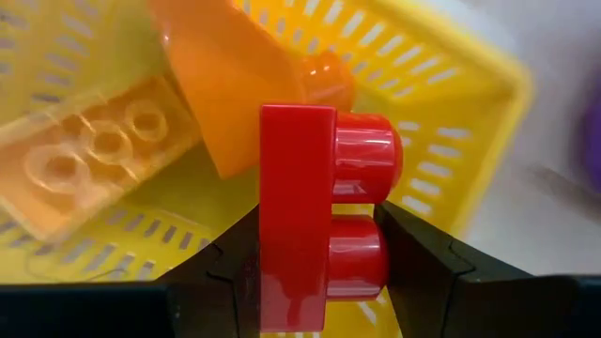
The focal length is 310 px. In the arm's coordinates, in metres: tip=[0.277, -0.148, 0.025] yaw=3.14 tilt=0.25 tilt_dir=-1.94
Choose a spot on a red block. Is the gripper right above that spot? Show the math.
Red block: pixel (319, 216)
Going straight down, the gripper lands at: (328, 219)
Gap right in the image: about -0.008 m
Gap up in the image: about 0.009 m
Image right, in the arm's axes = (cos(yaw), sin(yaw)) = (cos(3.14), sin(3.14)) = (-1.000, 0.002)
Image up, in the arm's axes = (-sin(yaw), cos(yaw)) = (-0.002, -1.000)
Move = gap right * image right + gap up * image up = -0.008 * (-1.000, 0.002) + 0.009 * (-0.002, -1.000) = (0.008, -0.009) m
New position = tip + move = (0.277, -0.148) + (0.008, -0.009) = (0.285, -0.157) m
Length of the move = sqrt(0.008^2 + (-0.009)^2) = 0.012 m
Lined up (within 0.02 m)? 0.012 < 0.02, so yes
